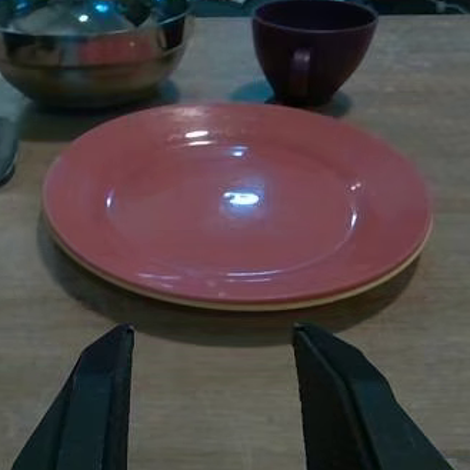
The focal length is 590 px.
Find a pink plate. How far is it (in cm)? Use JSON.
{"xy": [202, 205], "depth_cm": 32.4}
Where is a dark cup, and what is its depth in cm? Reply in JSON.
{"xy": [310, 40], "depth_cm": 40.7}
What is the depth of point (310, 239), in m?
0.292
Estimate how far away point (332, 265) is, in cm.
26.8
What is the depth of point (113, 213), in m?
0.315
